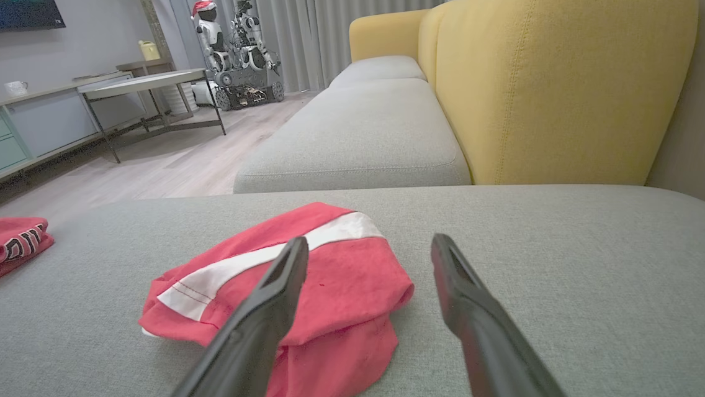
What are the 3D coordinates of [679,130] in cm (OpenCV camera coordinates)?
(56.2, -11.9, 48.8)

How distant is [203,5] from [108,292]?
392.2cm

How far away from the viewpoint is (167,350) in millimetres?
259

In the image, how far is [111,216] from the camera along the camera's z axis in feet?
1.743

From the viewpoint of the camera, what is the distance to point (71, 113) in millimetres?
2144

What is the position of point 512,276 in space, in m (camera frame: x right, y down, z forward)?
(0.153, 0.074, 0.279)

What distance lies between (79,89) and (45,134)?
412mm

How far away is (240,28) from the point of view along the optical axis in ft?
10.845

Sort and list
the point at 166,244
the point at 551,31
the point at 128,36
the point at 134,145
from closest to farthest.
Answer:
the point at 166,244 < the point at 551,31 < the point at 134,145 < the point at 128,36

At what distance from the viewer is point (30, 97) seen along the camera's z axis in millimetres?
1882

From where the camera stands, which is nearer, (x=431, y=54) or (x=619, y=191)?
(x=619, y=191)

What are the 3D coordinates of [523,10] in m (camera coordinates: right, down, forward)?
(0.275, -0.303, 0.492)

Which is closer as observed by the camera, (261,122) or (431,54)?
(431,54)

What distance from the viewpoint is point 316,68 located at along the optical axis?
3.804m

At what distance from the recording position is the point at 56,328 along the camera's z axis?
0.300 metres

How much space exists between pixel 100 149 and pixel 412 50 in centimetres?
270.9

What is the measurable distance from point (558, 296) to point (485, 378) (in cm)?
25.0

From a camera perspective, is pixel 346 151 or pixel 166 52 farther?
pixel 166 52

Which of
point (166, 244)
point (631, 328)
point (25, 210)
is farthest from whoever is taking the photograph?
point (25, 210)

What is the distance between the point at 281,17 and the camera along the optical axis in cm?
358.7

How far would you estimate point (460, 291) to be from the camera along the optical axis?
3.13 inches

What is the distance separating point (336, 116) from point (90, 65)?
286.0 cm

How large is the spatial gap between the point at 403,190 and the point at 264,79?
336.2cm
